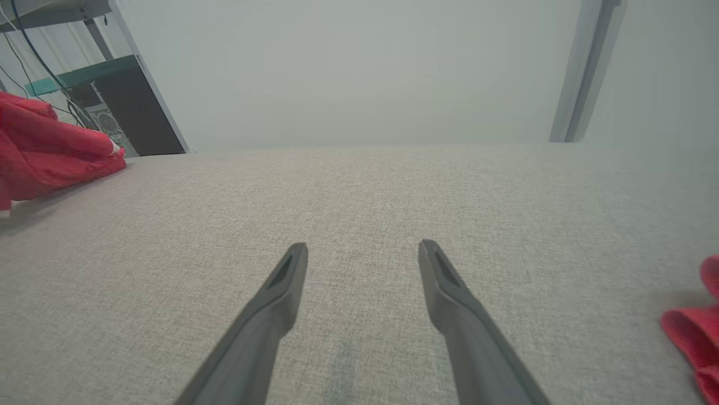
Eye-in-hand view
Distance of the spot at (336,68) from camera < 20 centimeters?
No

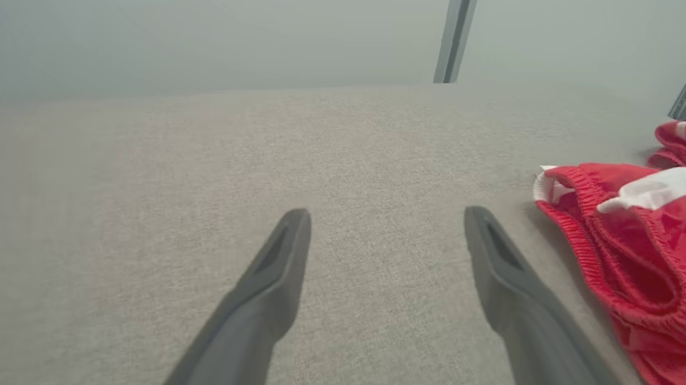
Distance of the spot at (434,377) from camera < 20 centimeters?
Yes

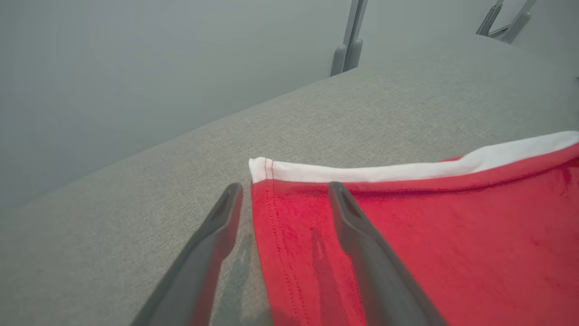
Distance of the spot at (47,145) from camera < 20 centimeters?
No

